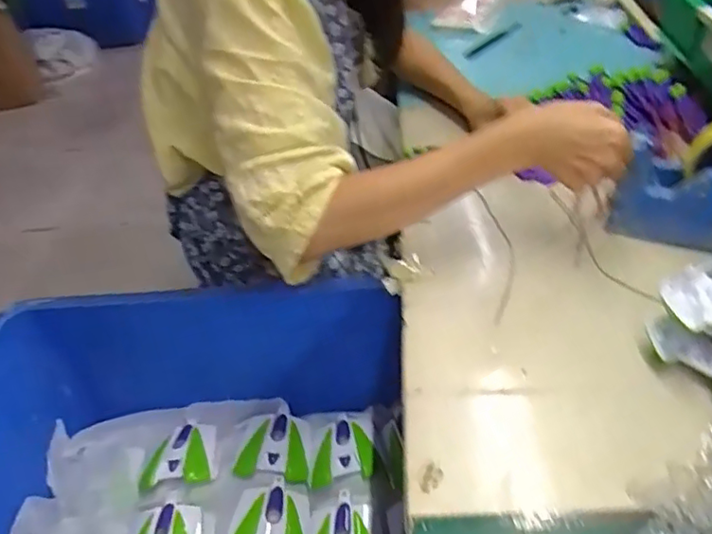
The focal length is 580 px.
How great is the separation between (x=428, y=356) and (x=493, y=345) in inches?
2.29

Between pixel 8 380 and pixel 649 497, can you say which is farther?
pixel 8 380

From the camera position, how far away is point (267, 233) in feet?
1.779

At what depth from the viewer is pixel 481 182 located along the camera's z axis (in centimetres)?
55.1

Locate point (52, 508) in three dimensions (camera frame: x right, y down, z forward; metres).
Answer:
(-0.354, 0.285, 0.700)

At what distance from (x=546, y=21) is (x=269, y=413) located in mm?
855

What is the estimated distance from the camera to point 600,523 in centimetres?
37.5

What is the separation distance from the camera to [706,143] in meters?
0.530

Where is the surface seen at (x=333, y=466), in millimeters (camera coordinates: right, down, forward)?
(-26, 244, 707)

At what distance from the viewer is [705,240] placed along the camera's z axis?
0.544 meters

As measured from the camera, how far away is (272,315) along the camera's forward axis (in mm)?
706

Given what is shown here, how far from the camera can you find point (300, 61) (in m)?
0.555

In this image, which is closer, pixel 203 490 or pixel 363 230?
pixel 363 230

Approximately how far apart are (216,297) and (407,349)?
0.275 m

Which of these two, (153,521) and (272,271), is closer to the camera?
(153,521)

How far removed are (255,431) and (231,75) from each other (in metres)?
0.451

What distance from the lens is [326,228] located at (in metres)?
0.525

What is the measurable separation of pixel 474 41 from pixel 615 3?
25.8cm

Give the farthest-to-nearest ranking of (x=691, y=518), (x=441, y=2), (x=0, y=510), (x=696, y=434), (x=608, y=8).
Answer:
(x=441, y=2) → (x=608, y=8) → (x=0, y=510) → (x=696, y=434) → (x=691, y=518)

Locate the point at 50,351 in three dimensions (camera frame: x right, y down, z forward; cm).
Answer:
(-35.7, 10.1, 70.9)

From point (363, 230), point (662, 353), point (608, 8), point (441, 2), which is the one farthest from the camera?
point (441, 2)

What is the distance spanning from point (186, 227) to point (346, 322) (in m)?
0.249

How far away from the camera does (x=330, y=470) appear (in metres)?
0.705
